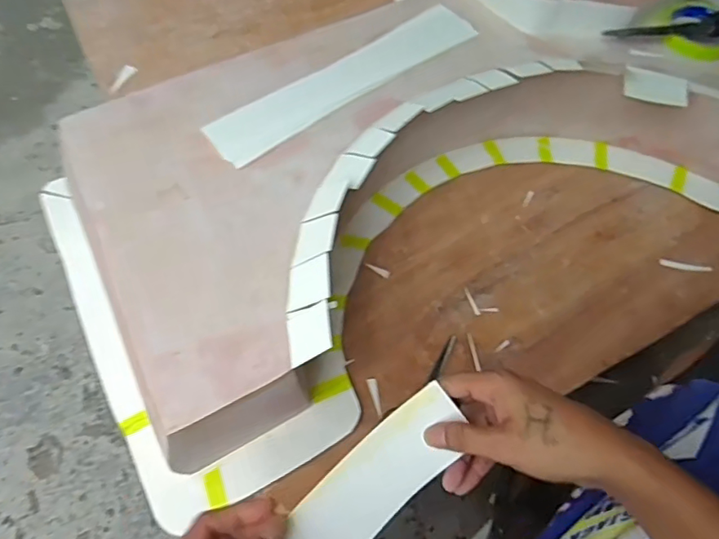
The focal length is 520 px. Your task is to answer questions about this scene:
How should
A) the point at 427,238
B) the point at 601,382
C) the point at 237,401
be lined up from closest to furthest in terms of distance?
the point at 237,401, the point at 427,238, the point at 601,382

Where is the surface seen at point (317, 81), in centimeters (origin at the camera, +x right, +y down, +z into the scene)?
(-5.2, -23.2, 62.8)

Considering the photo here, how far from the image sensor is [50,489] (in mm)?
768

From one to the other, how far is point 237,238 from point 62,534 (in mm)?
544

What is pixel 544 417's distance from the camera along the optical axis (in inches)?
13.77

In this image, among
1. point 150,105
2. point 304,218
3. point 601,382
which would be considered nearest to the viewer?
point 304,218

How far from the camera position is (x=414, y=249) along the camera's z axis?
67.0 centimetres

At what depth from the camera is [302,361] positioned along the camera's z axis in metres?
0.462

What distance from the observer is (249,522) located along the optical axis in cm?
37.3

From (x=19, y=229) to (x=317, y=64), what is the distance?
0.681 meters

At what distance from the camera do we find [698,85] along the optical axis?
2.037 ft

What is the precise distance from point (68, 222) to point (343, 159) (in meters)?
0.376

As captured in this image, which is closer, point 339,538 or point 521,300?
point 339,538

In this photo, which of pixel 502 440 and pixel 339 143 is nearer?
pixel 502 440

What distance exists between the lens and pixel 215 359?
1.527 ft

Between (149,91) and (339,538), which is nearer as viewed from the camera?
(339,538)

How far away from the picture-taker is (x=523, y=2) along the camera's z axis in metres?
0.655

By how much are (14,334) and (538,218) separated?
85.0cm

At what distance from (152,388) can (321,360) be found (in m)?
0.193

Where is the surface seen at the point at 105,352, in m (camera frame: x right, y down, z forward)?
(-0.290, 0.094, 0.601)

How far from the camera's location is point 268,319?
48.1cm

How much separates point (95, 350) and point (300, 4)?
64.2cm

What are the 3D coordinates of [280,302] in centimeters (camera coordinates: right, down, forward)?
(-7.4, 2.9, 48.7)
